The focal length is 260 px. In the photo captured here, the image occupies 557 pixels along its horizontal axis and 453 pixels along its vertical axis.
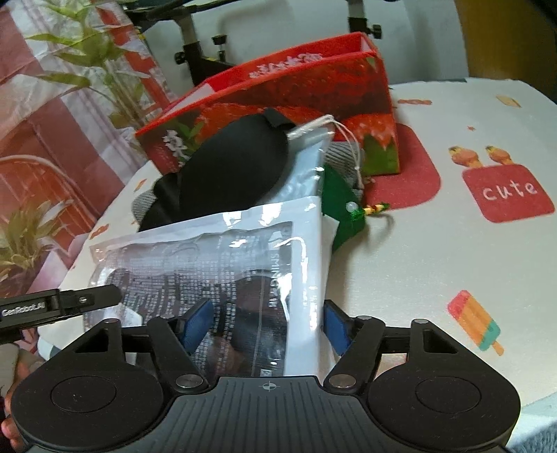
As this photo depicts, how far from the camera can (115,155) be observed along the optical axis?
565 mm

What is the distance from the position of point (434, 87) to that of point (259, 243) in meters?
0.459

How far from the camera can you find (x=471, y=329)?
0.120 m

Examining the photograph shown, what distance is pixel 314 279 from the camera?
0.444 ft

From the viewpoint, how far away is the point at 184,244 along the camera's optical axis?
0.646 feet

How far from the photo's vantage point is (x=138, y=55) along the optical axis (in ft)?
1.945

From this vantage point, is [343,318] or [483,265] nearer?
[343,318]

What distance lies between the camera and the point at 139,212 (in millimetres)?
313

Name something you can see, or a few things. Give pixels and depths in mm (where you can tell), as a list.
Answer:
- patterned tablecloth (435, 261): 164 mm
- silvery drawstring pouch (303, 163): 175 mm
- green tasselled pouch (342, 209): 182 mm
- open red strawberry box (295, 91): 202 mm
- clear plastic bag (209, 251)
- black eye mask (230, 167): 189 mm

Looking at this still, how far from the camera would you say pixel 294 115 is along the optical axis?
0.222 meters

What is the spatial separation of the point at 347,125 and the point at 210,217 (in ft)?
0.486

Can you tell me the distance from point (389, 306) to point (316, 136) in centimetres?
13.1

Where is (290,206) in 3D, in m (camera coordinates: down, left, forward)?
(-0.023, -0.014, 0.163)

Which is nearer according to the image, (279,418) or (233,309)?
(279,418)

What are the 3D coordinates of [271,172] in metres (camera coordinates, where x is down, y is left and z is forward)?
(-0.049, -0.003, 0.176)

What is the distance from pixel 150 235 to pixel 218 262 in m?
0.094

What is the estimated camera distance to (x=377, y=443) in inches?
1.48

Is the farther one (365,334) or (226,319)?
(226,319)
